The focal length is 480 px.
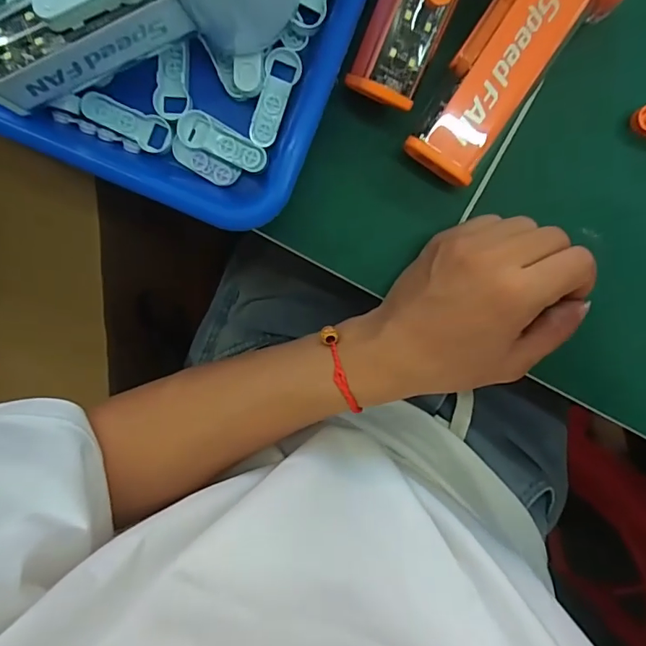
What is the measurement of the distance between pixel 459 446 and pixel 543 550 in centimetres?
11.4

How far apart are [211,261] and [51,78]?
23.6cm

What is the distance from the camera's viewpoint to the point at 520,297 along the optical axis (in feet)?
0.72

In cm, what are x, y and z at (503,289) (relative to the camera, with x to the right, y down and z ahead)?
(8.2, -1.5, 22.0)

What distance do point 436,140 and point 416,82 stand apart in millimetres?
29

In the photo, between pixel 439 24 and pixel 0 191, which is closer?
pixel 439 24

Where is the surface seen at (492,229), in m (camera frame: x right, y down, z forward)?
(0.085, -0.047, 0.241)

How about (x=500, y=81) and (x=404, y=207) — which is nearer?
(x=500, y=81)

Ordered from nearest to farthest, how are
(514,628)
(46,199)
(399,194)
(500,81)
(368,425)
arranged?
(514,628), (500,81), (399,194), (368,425), (46,199)

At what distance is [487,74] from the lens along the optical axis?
23.0 cm

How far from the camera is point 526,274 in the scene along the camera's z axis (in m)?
0.22

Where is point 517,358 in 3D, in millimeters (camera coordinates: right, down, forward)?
(97, 18, 241)

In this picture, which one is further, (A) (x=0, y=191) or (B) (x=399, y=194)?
(A) (x=0, y=191)

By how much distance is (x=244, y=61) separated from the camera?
242 millimetres

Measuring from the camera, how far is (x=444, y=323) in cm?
23.0

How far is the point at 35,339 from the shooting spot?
1.548ft

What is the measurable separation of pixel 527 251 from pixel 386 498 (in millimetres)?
142

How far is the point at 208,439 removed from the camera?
0.810 ft

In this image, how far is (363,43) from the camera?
23.6cm

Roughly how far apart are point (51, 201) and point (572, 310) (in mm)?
454

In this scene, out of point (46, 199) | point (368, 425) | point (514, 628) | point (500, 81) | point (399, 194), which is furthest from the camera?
point (46, 199)

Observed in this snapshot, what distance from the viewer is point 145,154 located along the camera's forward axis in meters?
0.26

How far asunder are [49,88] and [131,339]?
0.28 meters
